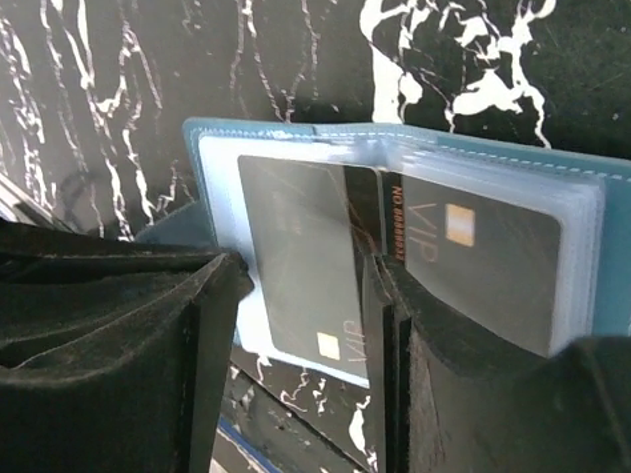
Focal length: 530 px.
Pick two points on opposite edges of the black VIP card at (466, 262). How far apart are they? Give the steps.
Actual span ≈ 5.0 cm
Edges: (386, 240), (554, 287)
Span in the image = √((554 − 386)² + (287 − 240)²) = 174 px
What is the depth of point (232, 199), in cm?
19.0
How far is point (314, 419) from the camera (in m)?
0.261
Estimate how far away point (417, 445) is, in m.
0.080
